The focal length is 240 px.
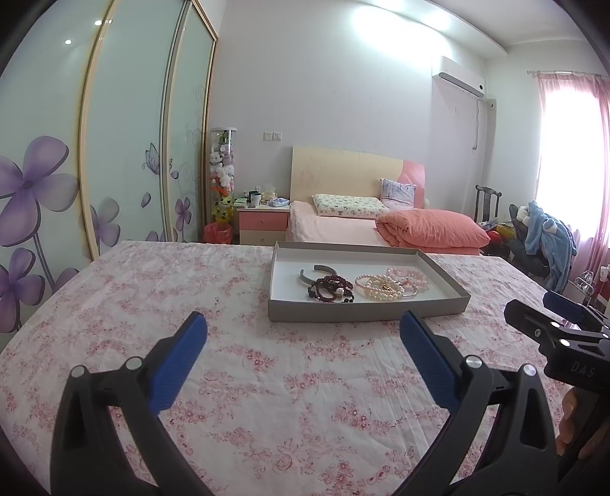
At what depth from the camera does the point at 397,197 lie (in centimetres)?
221.2

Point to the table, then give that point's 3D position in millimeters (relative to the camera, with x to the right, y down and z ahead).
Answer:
(152, 289), at (-251, 68, 324)

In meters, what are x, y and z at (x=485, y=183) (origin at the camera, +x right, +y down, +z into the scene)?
(2.486, -0.899, 2.415)

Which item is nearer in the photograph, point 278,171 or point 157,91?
point 157,91

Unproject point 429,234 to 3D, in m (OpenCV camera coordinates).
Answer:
(0.729, -0.085, 1.221)

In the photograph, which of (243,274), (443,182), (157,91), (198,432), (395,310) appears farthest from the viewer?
(443,182)

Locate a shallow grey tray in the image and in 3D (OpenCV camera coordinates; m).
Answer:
[365,315], at (0.083, 0.090, 0.300)

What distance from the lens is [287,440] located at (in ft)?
0.486

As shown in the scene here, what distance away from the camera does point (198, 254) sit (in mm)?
461

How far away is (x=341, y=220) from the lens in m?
1.841

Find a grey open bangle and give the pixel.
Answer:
(318, 272)

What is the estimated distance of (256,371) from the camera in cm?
21.9

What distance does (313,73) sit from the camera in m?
1.868

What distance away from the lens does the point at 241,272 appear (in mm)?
411

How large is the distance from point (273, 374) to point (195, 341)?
156mm

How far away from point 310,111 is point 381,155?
878mm

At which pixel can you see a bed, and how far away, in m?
(337, 230), 1.631 m

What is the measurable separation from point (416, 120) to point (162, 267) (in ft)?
9.050

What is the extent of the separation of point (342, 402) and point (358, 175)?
2295 mm

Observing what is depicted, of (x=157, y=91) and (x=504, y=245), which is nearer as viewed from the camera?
(x=157, y=91)

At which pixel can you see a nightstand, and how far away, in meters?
(261, 221), 2.034 meters

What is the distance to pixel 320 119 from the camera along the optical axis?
2.070 meters
